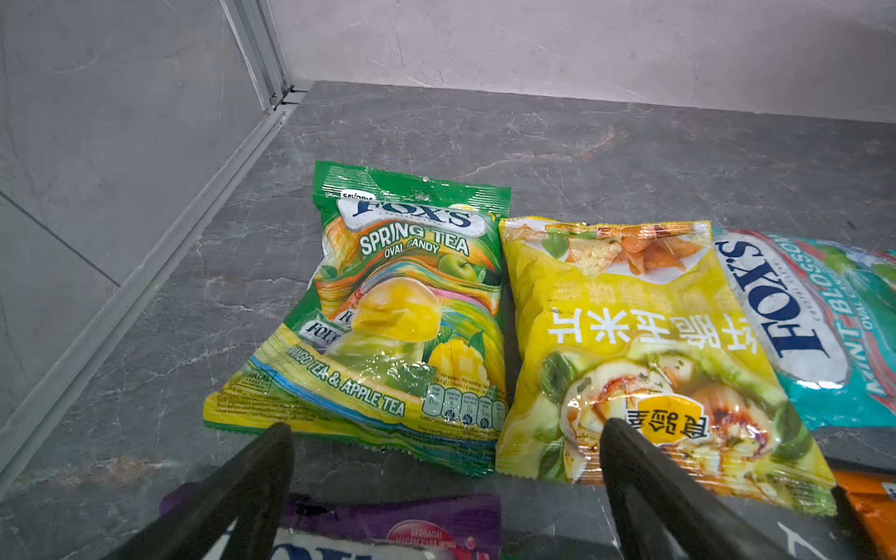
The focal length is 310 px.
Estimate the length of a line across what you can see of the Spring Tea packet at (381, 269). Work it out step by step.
Physical size ≈ 15.2 cm
Edges: (349, 440), (399, 174)
Apparent size = √((399 - 349)² + (440 - 174)²) = 271 px
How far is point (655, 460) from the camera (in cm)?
7.5
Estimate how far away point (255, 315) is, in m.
0.193
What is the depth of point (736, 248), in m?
0.193
